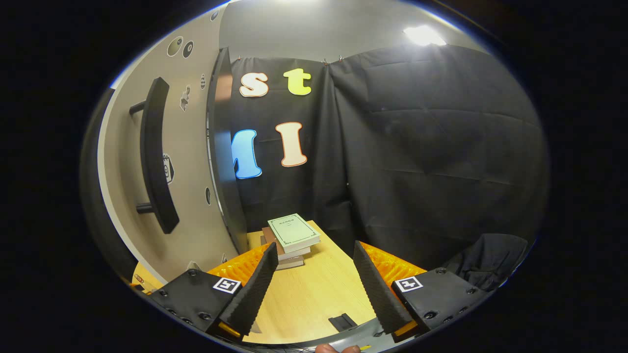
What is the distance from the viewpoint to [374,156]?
83.8cm

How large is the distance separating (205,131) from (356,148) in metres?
0.790

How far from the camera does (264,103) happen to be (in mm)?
812

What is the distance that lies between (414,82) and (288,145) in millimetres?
865

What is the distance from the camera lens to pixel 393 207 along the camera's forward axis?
2.618 ft

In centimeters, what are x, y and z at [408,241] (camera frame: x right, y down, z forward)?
(55.1, 41.3, 74.2)

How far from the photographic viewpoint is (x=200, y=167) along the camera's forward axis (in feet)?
0.882

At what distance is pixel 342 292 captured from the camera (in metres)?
0.398

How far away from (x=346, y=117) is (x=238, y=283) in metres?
1.016

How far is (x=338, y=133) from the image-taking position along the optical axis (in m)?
0.955

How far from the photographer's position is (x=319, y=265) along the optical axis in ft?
1.789

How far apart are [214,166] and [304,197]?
2.392ft

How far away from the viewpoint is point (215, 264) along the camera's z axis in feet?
0.715

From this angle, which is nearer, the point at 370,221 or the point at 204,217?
the point at 204,217

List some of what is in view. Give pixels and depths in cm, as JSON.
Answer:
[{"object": "cabinet door", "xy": [191, 162], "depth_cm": 22.6}]

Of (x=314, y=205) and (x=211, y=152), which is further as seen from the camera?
(x=314, y=205)

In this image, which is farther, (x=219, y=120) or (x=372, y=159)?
(x=372, y=159)

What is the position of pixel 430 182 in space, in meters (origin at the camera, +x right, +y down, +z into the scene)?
(0.582, 0.013, 0.637)
